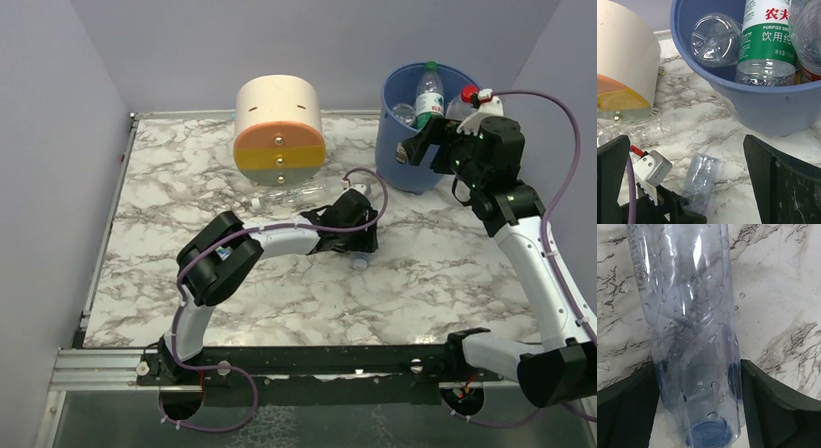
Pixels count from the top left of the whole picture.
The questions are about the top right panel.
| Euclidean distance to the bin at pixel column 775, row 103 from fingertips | 4.0 inches |
